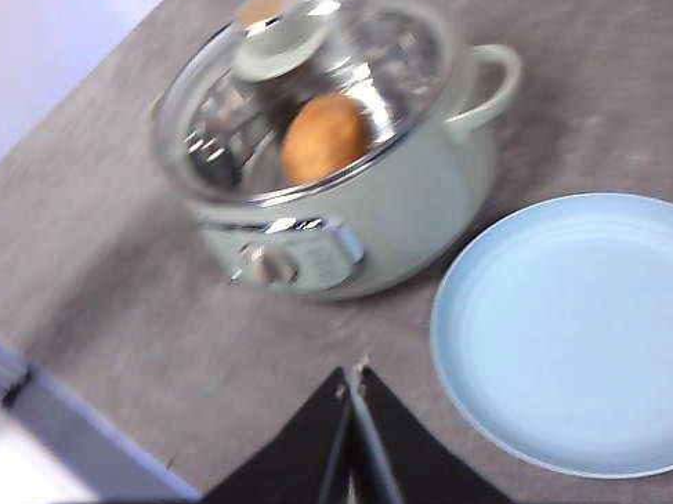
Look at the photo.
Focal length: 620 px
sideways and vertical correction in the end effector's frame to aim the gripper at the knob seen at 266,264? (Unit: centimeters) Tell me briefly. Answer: The gripper should go 5.8 centimeters left and 8.1 centimeters down.
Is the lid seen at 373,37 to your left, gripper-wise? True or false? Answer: False.
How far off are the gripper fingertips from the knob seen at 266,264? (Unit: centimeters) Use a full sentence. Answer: Measured at the fingertips, my distance to the knob seen at 266,264 is 29.4 centimeters.
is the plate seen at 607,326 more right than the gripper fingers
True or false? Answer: True.
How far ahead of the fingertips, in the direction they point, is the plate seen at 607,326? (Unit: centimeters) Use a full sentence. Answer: Along the gripper's pointing direction, the plate seen at 607,326 lies ahead of the fingertips by 24.5 centimeters.
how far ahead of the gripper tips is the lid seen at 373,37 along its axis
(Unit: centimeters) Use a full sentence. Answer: Along where the gripper points, the separation between its tips and the lid seen at 373,37 is 42.0 centimeters.
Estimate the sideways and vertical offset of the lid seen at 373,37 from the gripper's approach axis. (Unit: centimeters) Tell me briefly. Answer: The gripper should go 1.8 centimeters right and 6.0 centimeters up.
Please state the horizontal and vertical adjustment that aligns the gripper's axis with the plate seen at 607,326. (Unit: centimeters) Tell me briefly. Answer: You'd move 16.5 centimeters right and 11.2 centimeters down.
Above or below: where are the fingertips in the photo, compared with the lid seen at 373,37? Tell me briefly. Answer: In the photo, the fingertips are below the lid seen at 373,37.
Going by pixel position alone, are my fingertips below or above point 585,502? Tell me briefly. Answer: The fingertips appear above point 585,502 in the frame.
